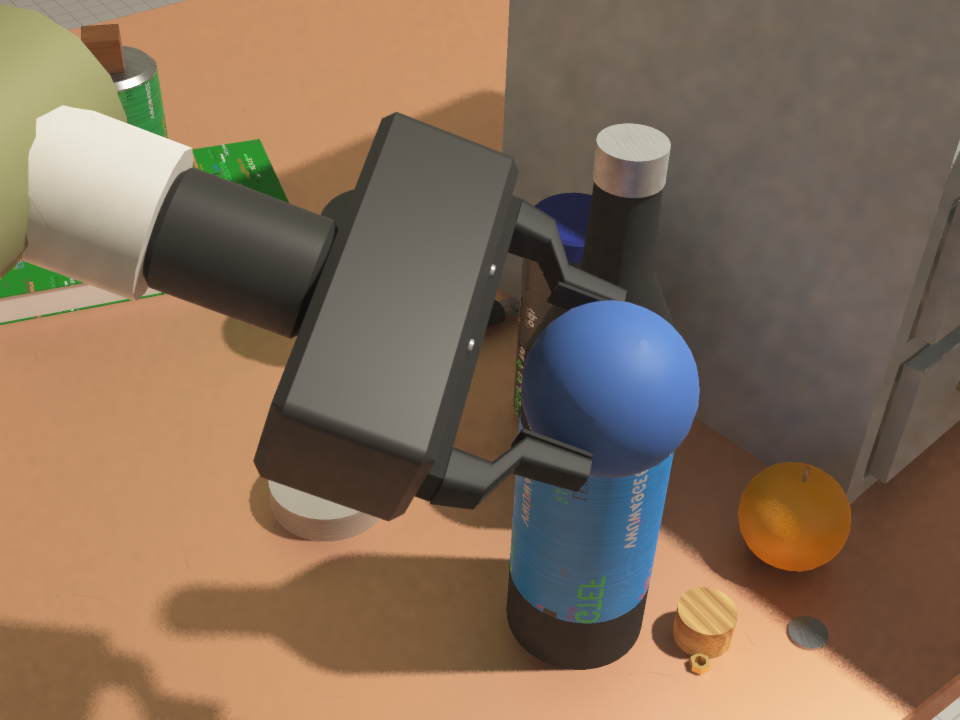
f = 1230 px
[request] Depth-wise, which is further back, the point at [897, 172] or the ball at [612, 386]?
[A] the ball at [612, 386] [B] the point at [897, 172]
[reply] [B] the point at [897, 172]
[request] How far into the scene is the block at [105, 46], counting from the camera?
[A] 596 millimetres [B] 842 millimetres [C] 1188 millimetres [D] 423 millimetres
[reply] [B] 842 millimetres
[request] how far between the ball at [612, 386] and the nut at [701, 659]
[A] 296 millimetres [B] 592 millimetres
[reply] [A] 296 millimetres
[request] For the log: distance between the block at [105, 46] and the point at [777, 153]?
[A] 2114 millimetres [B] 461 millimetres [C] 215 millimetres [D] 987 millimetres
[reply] [B] 461 millimetres
